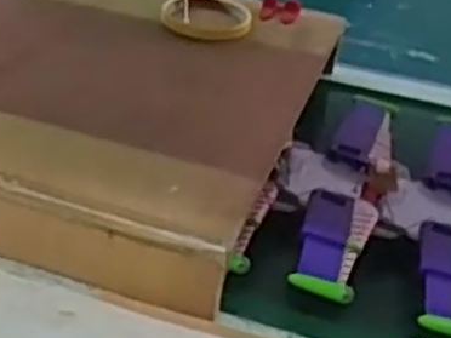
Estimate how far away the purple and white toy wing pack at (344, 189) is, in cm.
72.9
